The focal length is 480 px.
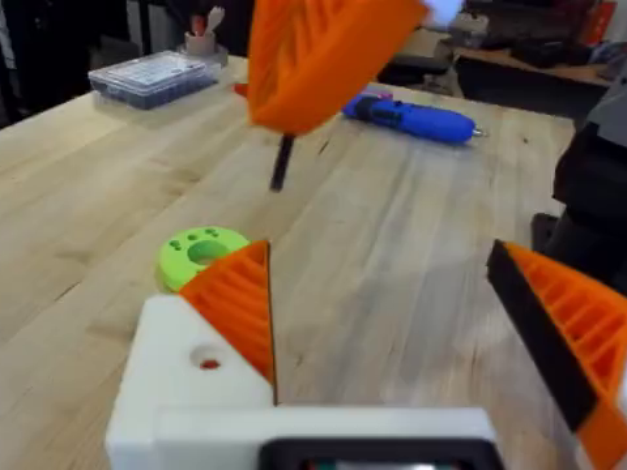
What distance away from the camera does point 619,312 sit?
4.35 inches

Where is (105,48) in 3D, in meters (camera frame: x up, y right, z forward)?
(0.896, -1.002, 2.215)

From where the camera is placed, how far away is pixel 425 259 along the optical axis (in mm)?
501

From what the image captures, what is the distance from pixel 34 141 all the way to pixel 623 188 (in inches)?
26.15

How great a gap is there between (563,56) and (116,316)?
6.706ft

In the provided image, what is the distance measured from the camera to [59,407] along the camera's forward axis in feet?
1.013

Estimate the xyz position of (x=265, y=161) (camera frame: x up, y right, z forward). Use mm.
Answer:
(100, -65, 643)

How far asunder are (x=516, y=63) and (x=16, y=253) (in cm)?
195.8

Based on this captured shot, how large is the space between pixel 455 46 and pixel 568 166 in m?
1.781

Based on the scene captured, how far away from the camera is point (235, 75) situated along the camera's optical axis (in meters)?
0.925

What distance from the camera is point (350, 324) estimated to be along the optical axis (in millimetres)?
409

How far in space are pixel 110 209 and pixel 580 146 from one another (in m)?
0.452

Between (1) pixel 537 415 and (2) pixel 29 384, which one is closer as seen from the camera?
(2) pixel 29 384

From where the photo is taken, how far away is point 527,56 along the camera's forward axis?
1923mm

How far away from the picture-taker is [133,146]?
25.02 inches

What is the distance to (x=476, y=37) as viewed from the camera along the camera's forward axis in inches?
78.86

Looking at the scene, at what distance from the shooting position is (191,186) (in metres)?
0.567

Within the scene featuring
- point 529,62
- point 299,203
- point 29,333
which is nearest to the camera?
point 29,333

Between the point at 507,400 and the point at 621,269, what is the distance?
0.168m

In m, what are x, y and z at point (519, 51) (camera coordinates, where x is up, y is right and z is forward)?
(0.708, 0.788, 1.926)

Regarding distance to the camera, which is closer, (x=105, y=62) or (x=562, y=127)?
(x=562, y=127)

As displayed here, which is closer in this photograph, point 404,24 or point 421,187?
point 404,24

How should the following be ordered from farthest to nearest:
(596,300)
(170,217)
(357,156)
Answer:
(357,156) > (170,217) > (596,300)
